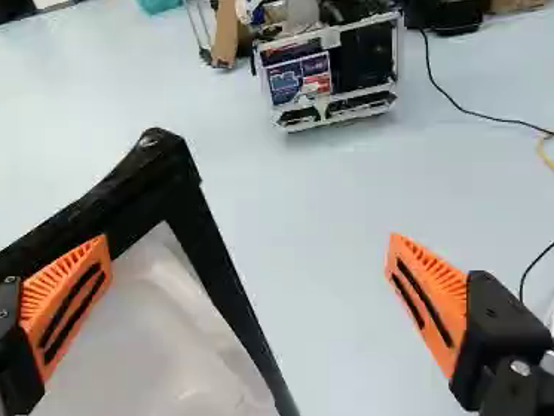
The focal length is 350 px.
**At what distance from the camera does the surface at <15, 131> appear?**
87.8 inches

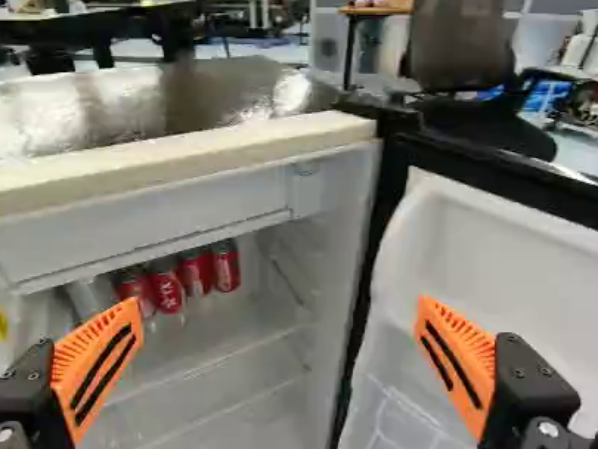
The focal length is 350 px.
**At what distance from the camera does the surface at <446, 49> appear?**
52.3 inches

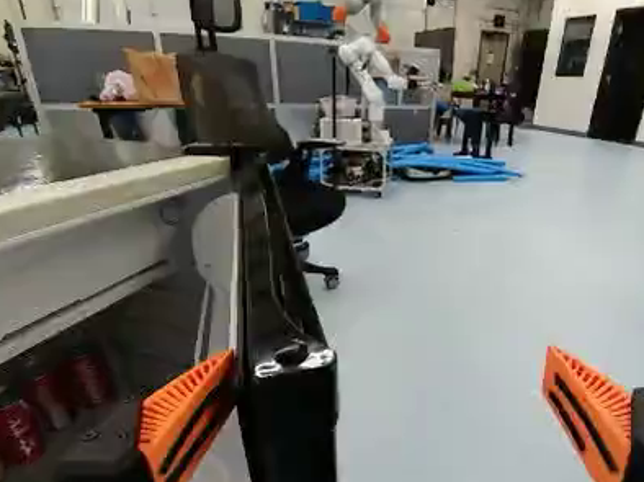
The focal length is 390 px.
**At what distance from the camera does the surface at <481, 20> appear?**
330.1 inches

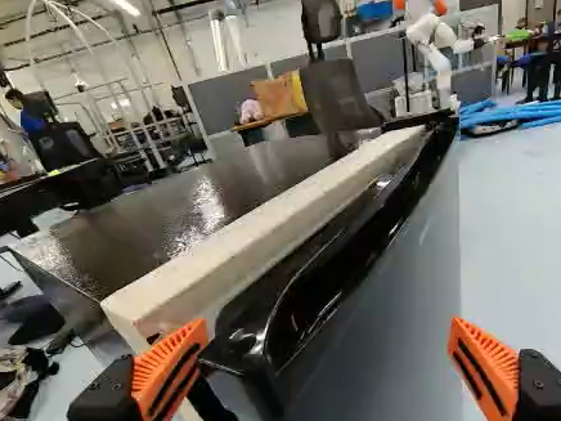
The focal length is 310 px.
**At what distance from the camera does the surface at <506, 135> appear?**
117.4 inches

